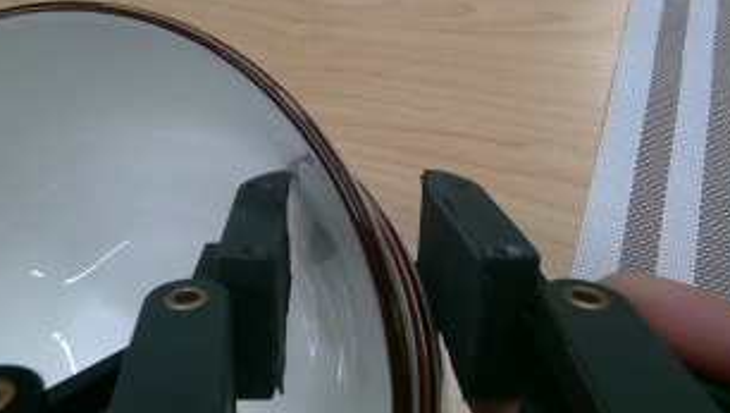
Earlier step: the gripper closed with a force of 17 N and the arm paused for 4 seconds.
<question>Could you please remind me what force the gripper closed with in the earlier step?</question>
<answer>The gripper closed with a force of 17 N.</answer>
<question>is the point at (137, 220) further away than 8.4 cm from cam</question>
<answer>Yep</answer>
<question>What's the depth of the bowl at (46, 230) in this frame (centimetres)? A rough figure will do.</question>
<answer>17 cm</answer>
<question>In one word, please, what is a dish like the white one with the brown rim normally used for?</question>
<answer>Serving</answer>
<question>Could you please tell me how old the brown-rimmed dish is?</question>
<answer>Sorry, I can't tell its age.</answer>
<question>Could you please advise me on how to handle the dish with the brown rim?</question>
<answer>Please grip its rim gently but firmly, and keep it level to avoid dropping or chipping it.</answer>
